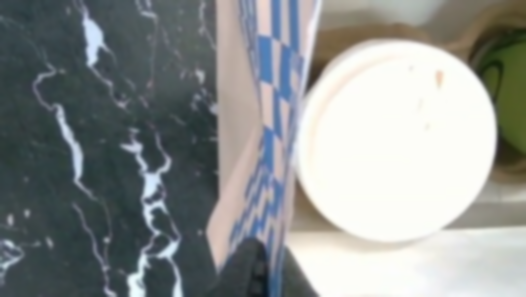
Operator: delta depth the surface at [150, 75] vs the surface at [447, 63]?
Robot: Approx. 12.9 cm.
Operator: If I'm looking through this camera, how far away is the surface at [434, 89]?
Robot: Approx. 23.9 cm.
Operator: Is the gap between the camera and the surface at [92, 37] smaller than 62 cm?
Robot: Yes.
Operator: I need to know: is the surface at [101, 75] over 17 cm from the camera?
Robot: Yes.
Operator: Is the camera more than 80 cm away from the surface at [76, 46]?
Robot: No.
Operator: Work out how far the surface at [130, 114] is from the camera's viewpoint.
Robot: Approx. 36.9 cm.
